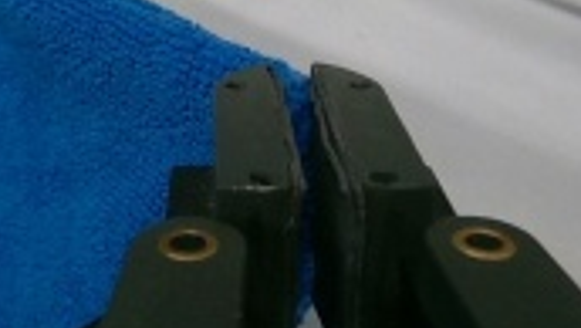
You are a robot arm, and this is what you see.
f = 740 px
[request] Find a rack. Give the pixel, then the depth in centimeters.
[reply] rack not visible
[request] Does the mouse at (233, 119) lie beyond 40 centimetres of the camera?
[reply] no mouse in this image
